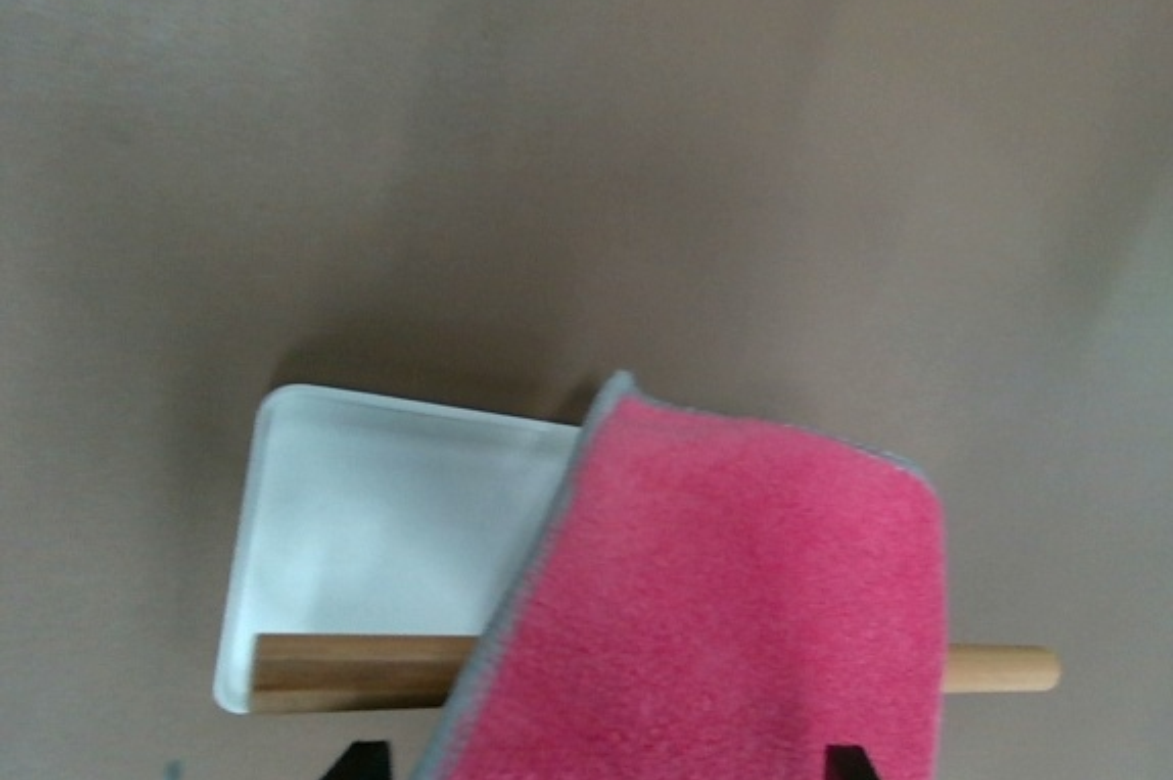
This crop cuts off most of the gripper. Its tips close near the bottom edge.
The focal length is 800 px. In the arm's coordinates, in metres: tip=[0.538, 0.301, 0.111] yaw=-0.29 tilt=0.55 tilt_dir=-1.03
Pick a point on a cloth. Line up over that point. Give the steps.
Cloth: pixel (695, 662)
Spot straight below the gripper: (610, 765)
Gap right in the image ≈ 0.022 m
Gap up in the image ≈ 0.015 m
Image right, in the arm's axes = (cos(yaw), sin(yaw)) = (cos(-0.29), sin(-0.29)) = (0.958, -0.286)
Image up, in the arm's axes = (-sin(yaw), cos(yaw)) = (0.286, 0.958)
Move = gap right × image right + gap up × image up = 0.022 × (0.958, -0.286) + 0.015 × (0.286, 0.958) = (0.025, 0.008) m
Target = tip + move = (0.538, 0.301) + (0.025, 0.008) = (0.563, 0.309) m
Distance to move = √(0.025² + 0.008²) = 0.026 m
Lined up already (within 0.02 m)? 0.026 ≥ 0.02, so no
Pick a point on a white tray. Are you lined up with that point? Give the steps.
White tray: pixel (387, 519)
Spot straight below the gripper: (610, 765)
Gap right in the image ≈ -0.029 m
Gap up in the image ≈ 0.008 m
Image right, in the arm's axes = (cos(yaw), sin(yaw)) = (cos(-0.29), sin(-0.29)) = (0.958, -0.286)
Image up, in the arm's axes = (-sin(yaw), cos(yaw)) = (0.286, 0.958)
Move = gap right × image right + gap up × image up = -0.029 × (0.958, -0.286) + 0.008 × (0.286, 0.958) = (-0.025, 0.016) m
Target = tip + move = (0.538, 0.301) + (-0.025, 0.016) = (0.513, 0.317) m
Distance to move = √((-0.025)² + 0.016²) = 0.030 m
Lined up (within 0.02 m)? 0.030 ≥ 0.02, so no
